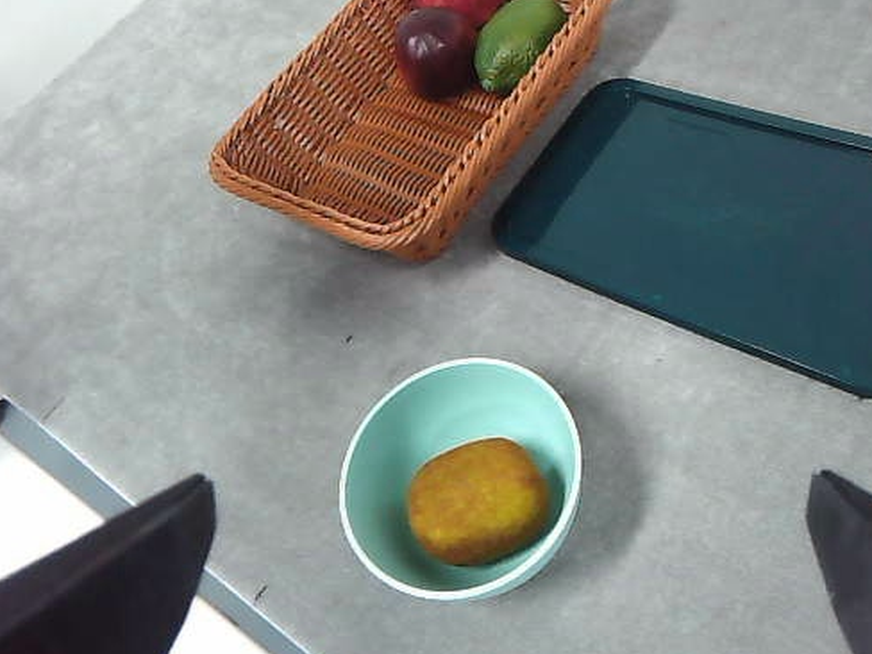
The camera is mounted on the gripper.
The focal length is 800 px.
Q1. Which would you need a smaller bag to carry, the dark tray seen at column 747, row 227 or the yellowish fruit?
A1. The yellowish fruit

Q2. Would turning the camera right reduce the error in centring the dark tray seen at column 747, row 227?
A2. Yes

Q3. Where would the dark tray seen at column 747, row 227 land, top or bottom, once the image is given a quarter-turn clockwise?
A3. Bottom

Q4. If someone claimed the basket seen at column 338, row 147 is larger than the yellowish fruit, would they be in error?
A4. No

